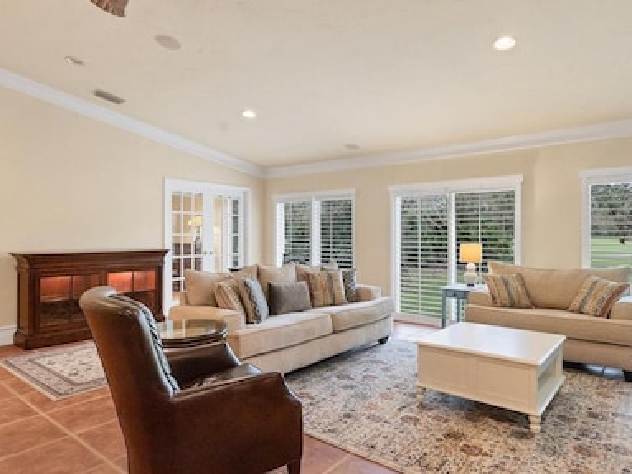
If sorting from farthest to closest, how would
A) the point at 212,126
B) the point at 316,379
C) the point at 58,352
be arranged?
the point at 212,126, the point at 58,352, the point at 316,379

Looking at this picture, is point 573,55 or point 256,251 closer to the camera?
point 573,55

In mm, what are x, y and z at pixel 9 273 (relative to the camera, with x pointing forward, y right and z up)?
(5181, -3484, -411)

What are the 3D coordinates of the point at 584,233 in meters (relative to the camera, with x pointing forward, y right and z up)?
(4.59, 2.97, 0.04)

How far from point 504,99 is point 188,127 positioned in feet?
13.4

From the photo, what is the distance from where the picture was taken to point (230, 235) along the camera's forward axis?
741 centimetres

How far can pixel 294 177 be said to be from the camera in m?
7.36

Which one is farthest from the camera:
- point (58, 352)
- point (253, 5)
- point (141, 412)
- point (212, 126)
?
point (212, 126)

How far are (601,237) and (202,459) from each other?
4.51 meters

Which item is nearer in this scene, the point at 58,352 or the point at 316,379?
the point at 316,379

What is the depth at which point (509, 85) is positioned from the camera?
12.5 feet

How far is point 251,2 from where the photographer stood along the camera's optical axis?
3104 millimetres

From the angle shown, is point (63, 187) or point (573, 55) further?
point (63, 187)

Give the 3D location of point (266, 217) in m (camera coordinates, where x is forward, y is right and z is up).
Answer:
(7.78, -0.86, 0.36)

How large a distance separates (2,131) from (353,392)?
4.80 metres

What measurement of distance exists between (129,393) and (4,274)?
4.24 metres

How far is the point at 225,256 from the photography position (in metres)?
7.34

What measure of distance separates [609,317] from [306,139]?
4093mm

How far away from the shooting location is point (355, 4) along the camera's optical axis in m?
2.96

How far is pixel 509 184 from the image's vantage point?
5133 millimetres

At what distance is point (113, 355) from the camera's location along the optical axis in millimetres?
1887

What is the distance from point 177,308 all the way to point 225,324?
0.78m

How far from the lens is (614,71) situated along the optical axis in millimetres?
3387
